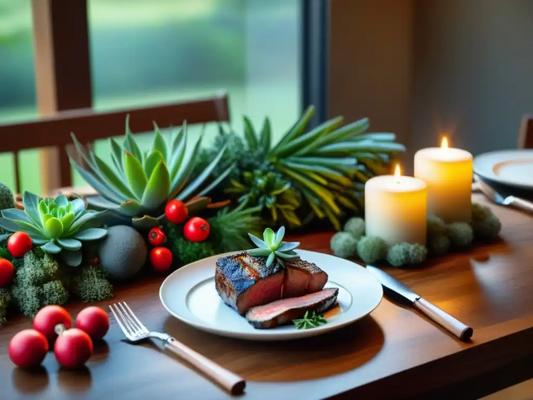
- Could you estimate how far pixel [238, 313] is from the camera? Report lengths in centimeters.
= 117.1
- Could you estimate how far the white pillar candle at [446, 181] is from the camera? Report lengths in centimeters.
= 146.4
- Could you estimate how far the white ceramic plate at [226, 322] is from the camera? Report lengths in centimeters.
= 115.4
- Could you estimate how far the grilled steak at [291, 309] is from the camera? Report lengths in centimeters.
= 113.7
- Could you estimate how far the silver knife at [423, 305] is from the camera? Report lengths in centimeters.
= 120.7
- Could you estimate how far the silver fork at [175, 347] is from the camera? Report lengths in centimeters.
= 110.6
